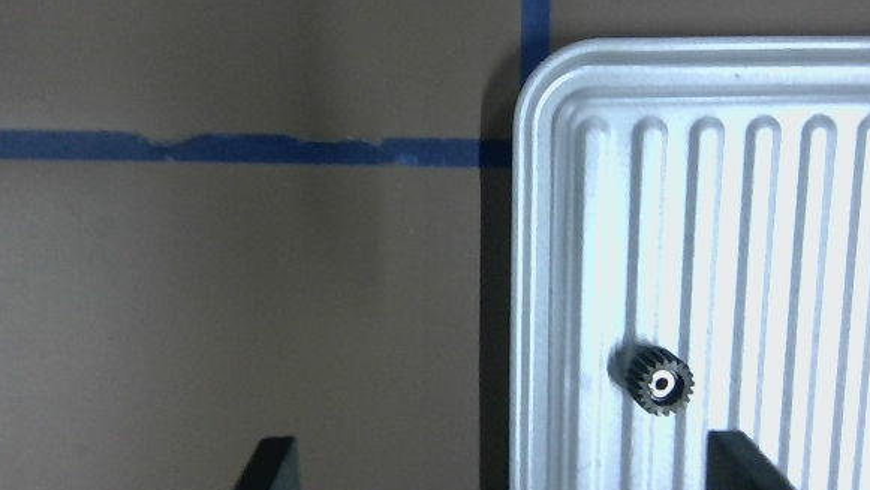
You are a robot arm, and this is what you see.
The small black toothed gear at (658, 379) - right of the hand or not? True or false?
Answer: true
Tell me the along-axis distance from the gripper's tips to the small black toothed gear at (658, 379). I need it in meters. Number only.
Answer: 0.089
